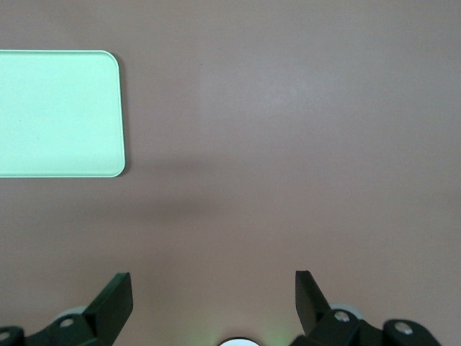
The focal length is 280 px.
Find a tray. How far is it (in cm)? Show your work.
Position in the image: (61, 127)
Edge pixels: (62, 50), (62, 176)
Span in pixels = 176 - 50 = 126 px
Physical span ~ 26.8 cm
Depth = focal length * physical span / span in pixels = 280 * 26.8 / 126 = 59.6 cm
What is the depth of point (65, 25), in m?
0.57
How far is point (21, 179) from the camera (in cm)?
62.4
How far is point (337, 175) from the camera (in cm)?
62.6
